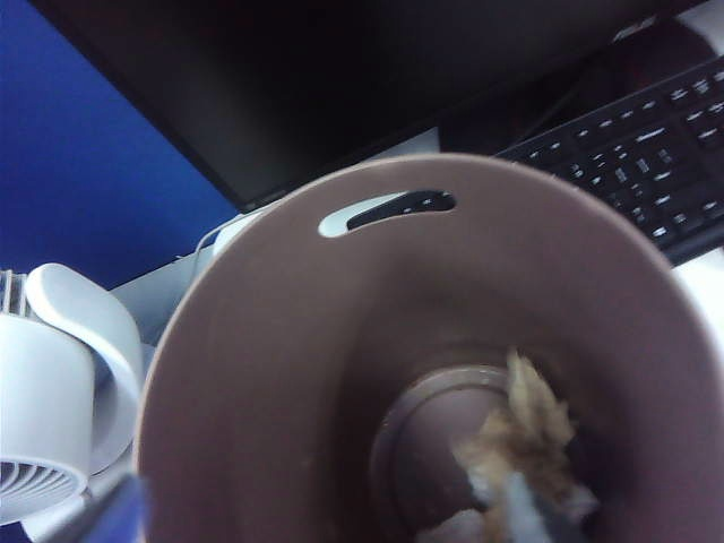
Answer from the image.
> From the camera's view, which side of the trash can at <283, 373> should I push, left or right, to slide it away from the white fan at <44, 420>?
Left
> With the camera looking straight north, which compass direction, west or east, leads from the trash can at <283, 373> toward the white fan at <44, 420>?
West
